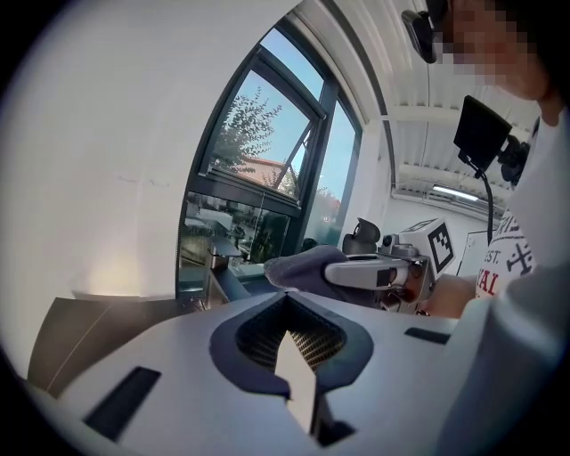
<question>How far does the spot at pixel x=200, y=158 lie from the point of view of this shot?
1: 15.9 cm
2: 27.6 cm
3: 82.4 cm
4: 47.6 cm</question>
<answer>4</answer>
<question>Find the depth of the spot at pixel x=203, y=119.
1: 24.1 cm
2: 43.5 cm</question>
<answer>1</answer>
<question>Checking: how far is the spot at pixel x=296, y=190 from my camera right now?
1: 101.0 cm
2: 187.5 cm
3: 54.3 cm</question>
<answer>1</answer>
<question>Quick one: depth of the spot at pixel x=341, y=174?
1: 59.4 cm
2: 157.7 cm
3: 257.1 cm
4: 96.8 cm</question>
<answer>2</answer>
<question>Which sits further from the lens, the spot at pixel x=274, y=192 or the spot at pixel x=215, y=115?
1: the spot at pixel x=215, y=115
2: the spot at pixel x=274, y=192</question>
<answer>2</answer>
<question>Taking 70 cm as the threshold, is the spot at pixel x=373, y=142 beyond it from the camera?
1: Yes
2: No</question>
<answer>1</answer>
